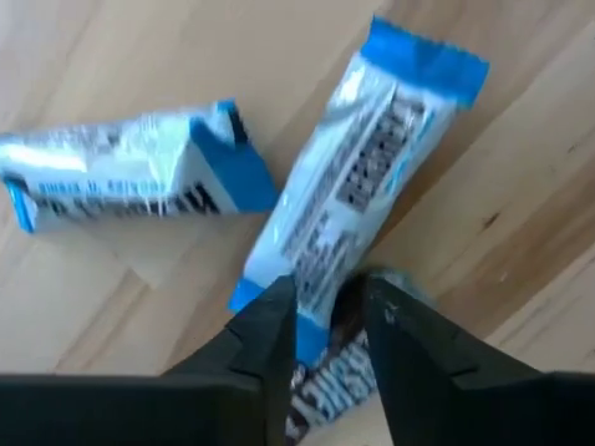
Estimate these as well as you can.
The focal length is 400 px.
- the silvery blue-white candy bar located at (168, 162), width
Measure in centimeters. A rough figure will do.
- about 3 centimeters
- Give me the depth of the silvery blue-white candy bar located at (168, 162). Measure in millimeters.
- about 109 millimeters
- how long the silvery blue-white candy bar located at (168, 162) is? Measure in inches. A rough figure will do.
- about 3 inches
